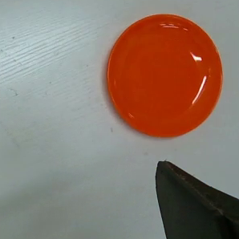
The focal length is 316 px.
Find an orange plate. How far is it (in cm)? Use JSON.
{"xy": [164, 74], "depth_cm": 39.6}
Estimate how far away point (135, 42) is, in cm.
38.6
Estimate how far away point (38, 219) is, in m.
0.387
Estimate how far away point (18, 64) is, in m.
0.375
